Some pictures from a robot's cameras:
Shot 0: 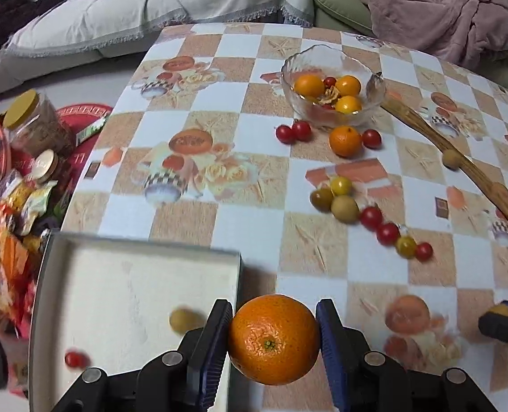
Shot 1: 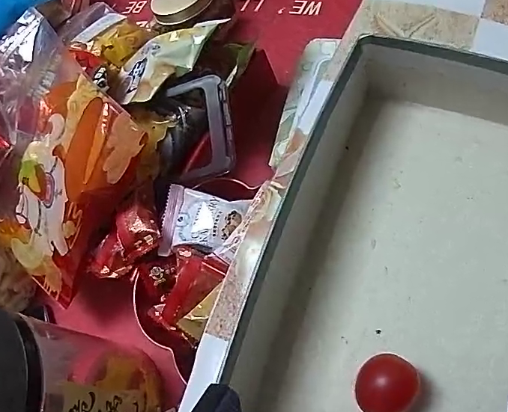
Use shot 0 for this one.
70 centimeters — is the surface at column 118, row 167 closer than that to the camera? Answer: Yes
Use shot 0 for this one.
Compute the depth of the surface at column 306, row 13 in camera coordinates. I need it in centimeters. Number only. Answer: 77.5
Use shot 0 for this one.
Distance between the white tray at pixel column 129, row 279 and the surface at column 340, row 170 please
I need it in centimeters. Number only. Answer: 24.9
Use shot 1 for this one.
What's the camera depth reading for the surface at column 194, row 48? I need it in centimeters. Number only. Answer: 40.5
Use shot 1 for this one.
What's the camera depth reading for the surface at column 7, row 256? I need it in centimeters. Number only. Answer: 42.3
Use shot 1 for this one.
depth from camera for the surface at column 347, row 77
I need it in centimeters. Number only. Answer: 17.1
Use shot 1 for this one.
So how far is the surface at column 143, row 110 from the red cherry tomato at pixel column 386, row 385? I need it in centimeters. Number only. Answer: 33.7
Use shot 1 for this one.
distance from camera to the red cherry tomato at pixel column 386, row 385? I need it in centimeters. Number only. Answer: 13.0
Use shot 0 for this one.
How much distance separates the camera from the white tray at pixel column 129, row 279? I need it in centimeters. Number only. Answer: 24.4
